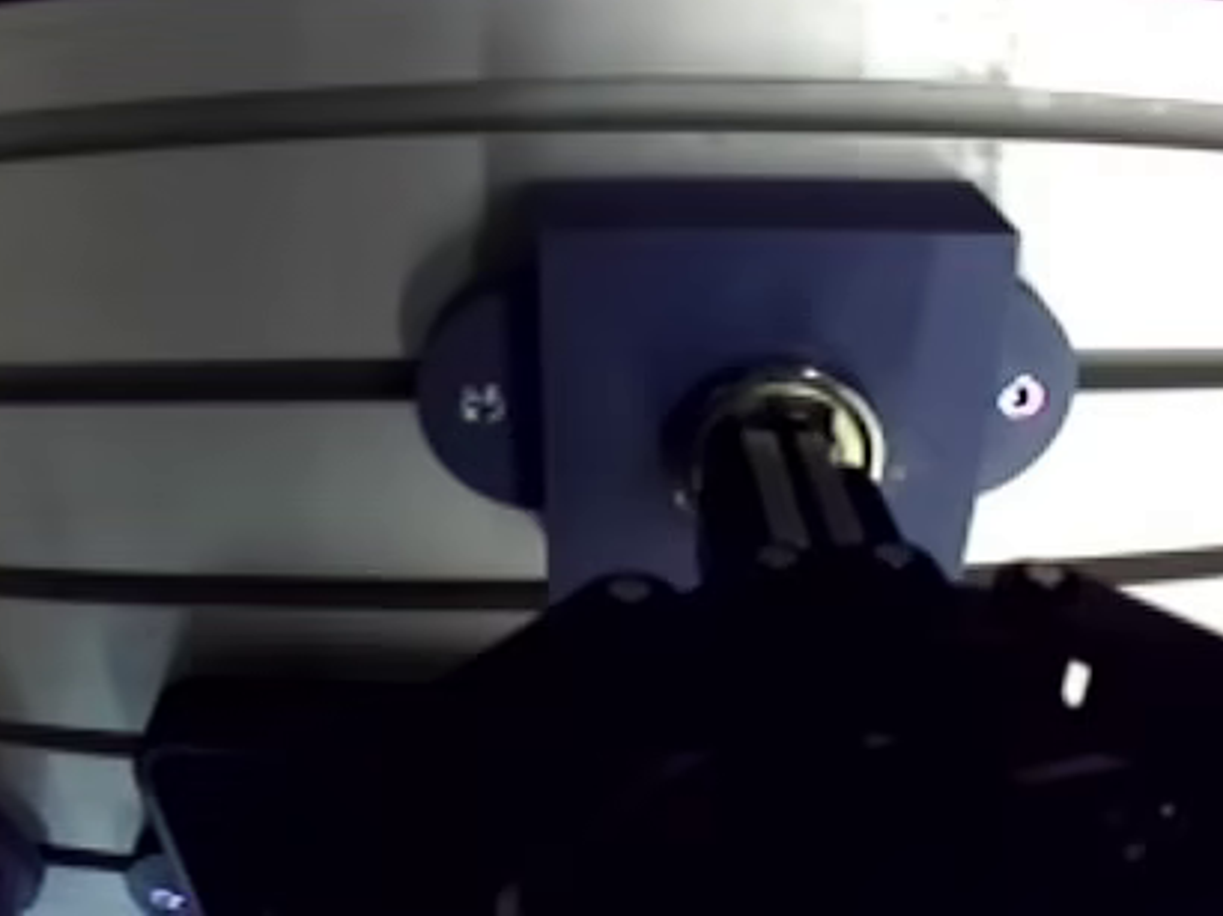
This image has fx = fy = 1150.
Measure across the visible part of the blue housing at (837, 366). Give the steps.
Actual size ≈ 11.7 cm
Edge pixels: (416, 401), (1070, 348)
Size in pixels = √((1070 − 416)² + (401 − 348)²) = 656 px
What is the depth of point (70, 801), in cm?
26.5
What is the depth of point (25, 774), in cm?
26.1
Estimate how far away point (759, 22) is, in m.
0.18
